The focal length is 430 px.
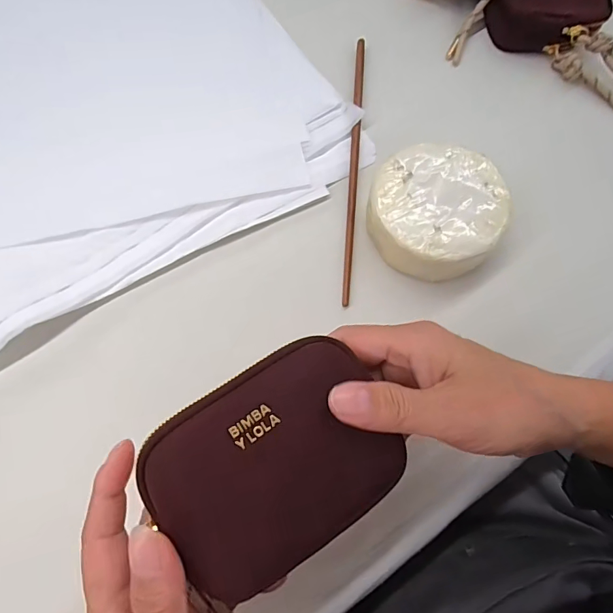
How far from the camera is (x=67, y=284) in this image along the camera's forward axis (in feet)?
1.014

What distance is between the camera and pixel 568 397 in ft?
0.660

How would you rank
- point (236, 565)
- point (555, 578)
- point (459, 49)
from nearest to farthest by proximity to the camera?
point (236, 565) → point (555, 578) → point (459, 49)

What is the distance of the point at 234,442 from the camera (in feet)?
0.627

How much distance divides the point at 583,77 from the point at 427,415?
35.6 cm

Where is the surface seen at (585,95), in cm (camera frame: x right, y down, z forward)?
(24.2, -18.3, 37.7)

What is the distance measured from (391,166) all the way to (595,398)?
7.63 inches

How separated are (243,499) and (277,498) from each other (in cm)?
1.5

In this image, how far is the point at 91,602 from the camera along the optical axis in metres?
0.184

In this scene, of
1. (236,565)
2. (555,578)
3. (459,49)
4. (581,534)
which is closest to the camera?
(236,565)

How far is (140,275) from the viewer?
0.320 meters

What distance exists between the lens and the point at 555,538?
1.097 ft

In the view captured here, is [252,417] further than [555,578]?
No

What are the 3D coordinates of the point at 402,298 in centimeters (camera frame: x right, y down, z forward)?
(6.9, -0.6, 31.2)

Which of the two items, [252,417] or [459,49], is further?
[459,49]

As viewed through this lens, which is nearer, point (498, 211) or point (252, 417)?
point (252, 417)

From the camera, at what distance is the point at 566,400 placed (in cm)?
19.9

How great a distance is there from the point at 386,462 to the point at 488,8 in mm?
411

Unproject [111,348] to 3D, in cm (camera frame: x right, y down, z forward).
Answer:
(-14.5, 3.1, 32.3)

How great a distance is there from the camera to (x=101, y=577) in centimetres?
18.6

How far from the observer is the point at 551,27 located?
0.366m

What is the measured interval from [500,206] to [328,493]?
22.3 cm

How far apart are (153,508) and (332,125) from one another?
11.86 inches
